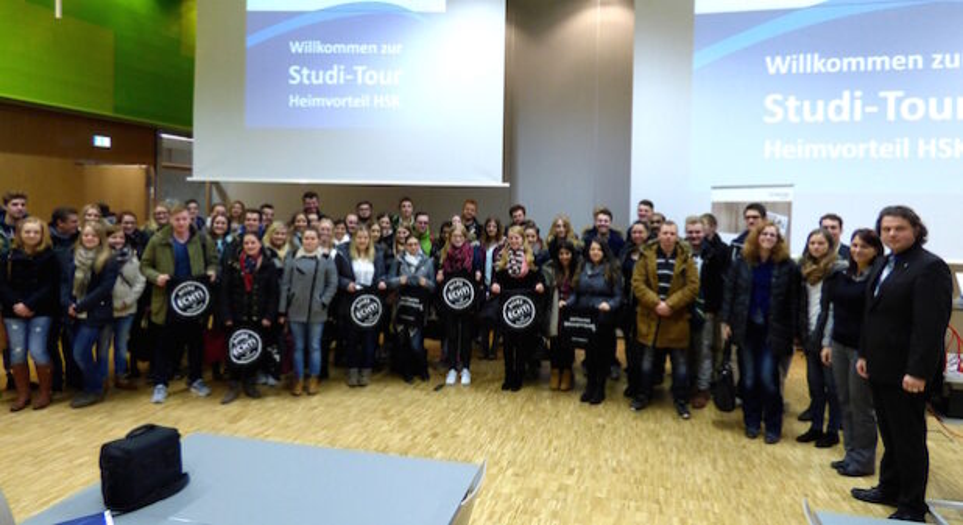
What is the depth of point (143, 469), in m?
1.515
